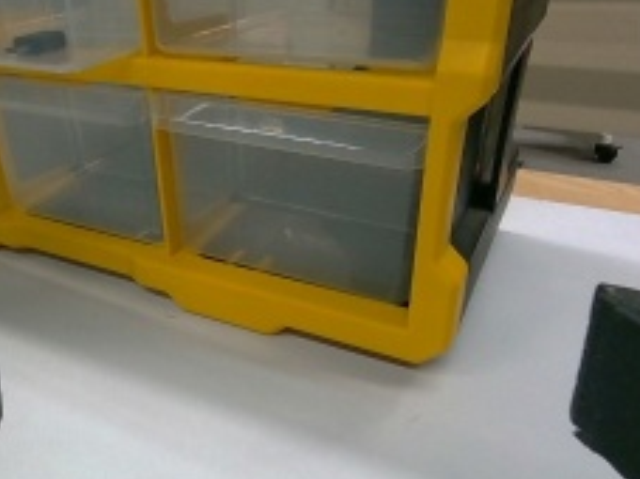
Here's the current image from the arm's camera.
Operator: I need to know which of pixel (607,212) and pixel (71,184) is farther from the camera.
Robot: pixel (607,212)
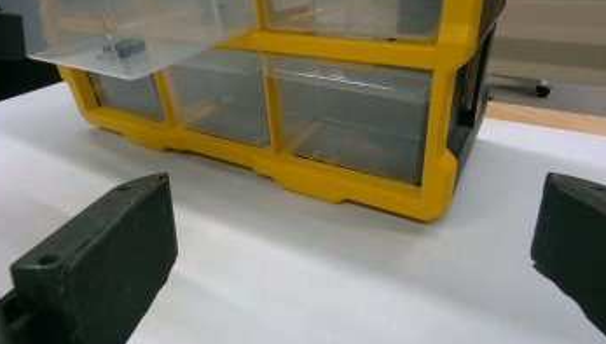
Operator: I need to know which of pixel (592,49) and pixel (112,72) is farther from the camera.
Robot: pixel (592,49)
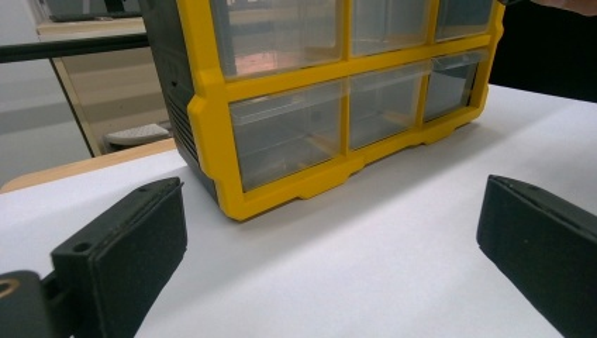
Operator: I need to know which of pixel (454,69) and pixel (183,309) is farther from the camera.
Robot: pixel (454,69)
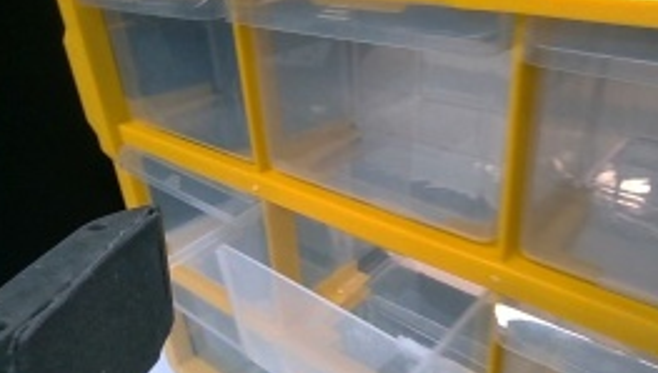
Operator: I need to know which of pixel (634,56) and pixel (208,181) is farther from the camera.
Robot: pixel (208,181)
